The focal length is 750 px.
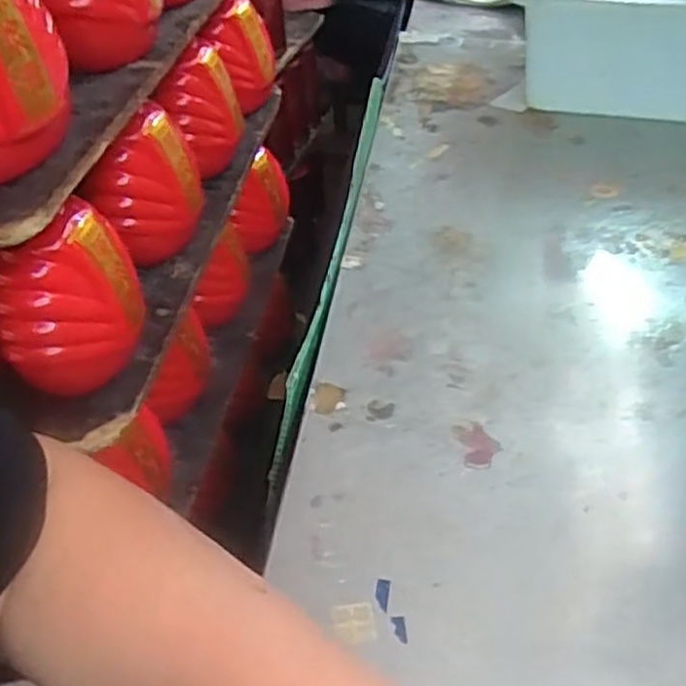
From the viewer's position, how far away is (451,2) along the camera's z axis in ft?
3.938

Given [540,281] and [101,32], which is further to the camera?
[540,281]

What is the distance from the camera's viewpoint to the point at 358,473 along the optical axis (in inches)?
19.75

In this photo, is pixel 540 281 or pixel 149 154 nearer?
pixel 149 154

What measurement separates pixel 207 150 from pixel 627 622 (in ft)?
1.790

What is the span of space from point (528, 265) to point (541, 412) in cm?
18.8

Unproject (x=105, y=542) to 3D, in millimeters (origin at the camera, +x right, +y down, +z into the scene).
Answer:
(-95, 80, 301)

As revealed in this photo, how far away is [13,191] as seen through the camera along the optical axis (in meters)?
0.417

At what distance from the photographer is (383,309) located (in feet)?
2.063

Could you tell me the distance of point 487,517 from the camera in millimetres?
476

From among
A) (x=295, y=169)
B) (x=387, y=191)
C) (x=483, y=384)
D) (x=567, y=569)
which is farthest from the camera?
(x=295, y=169)

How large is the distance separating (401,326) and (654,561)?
254 millimetres

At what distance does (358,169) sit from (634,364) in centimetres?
35.5

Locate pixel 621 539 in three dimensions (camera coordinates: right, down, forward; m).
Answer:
(0.168, 0.118, 0.464)

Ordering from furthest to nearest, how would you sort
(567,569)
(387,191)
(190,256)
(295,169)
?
(295,169), (387,191), (190,256), (567,569)

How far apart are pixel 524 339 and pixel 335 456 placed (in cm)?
19.5

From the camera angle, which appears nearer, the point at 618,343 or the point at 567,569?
the point at 567,569

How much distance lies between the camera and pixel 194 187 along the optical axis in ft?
2.161

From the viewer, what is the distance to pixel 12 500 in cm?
31.6

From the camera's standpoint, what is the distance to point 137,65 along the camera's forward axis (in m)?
0.536

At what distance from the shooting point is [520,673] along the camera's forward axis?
400 millimetres

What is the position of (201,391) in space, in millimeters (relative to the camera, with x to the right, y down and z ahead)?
(-147, 50, 782)

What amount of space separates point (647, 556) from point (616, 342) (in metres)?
0.198
